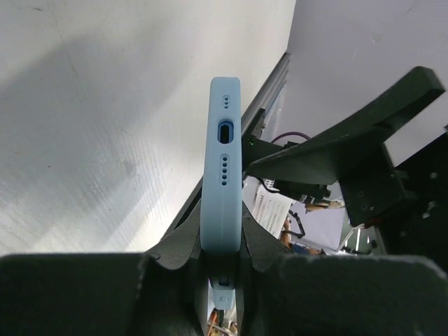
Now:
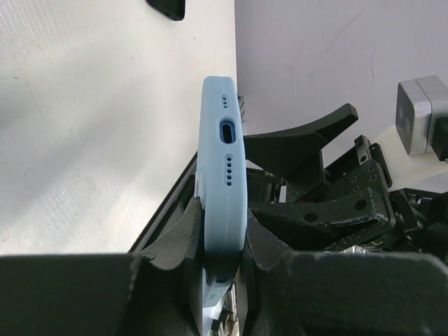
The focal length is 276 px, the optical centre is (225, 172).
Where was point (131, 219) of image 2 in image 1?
[168, 204]
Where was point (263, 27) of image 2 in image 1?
out of view
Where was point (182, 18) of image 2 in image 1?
out of view
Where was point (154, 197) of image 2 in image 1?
[194, 174]
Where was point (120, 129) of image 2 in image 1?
[171, 95]
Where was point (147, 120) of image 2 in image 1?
[200, 82]
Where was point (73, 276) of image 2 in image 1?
on the gripper
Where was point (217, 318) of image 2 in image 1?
hidden
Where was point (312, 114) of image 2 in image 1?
[368, 85]
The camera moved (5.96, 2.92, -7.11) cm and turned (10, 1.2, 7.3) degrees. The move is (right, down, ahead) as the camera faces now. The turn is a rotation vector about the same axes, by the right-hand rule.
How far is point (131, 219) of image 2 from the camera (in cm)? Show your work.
Same point in image 1: (168, 204)
Lens distortion: small
Corrected for the turn = (168, 204) rotated by (-10, -1.2, -7.3) degrees = (167, 262)
Disparity in y = 262 - 219 = 43 px
Pixels from centre = 262 - 172 = 90 px
Depth = (focal length · move down - pixels from centre · move ahead) / disparity = (276 · 2.92 - 90 · (-7.11)) / 43 = (805.92 - (-639.9)) / 43 = 1445.82 / 43 = 33.6 cm
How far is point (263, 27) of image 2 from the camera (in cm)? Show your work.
Same point in image 1: out of view, so can't triangulate
Depth ≈ 62.7 cm
